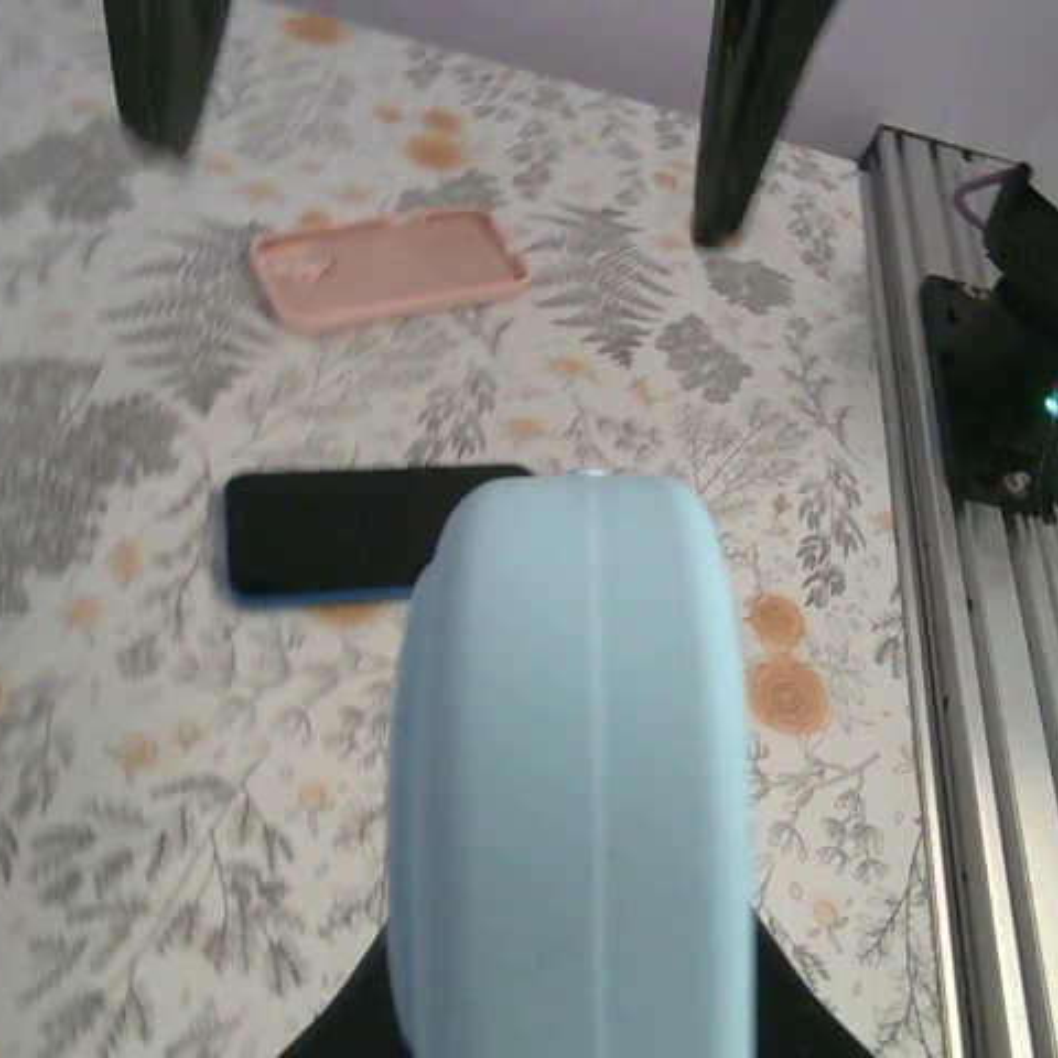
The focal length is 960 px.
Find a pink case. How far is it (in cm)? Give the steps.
Position in the image: (395, 265)
Opposite edges: (260, 288), (511, 249)
Size in the image = sqrt((511 - 260)^2 + (288 - 249)^2) = 254 px
Physical size ≈ 15.3 cm
Depth = focal length * physical size / size in the image = 960 * 15.3 / 254 = 57.8 cm
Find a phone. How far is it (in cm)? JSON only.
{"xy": [331, 530], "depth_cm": 42.4}
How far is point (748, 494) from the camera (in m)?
0.501
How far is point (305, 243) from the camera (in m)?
0.553
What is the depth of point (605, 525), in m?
0.071
